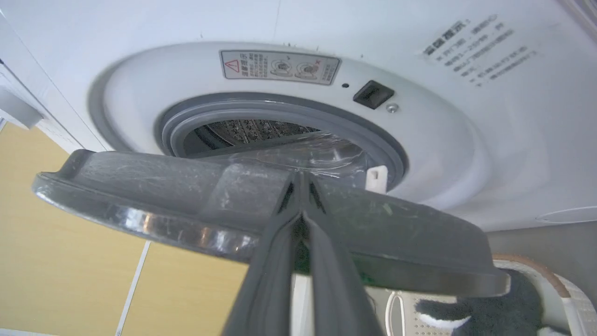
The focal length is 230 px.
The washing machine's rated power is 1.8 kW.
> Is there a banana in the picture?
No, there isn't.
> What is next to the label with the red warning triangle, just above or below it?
The machine's round opening
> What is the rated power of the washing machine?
The washing machine's rated power is 1.8 kW.
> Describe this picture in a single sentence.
A gripper reaches toward the open round door of a white front-loading washing machine, with a tan surface on the left and a basket holding something dark at the lower right.
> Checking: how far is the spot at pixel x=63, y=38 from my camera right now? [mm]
141 mm.
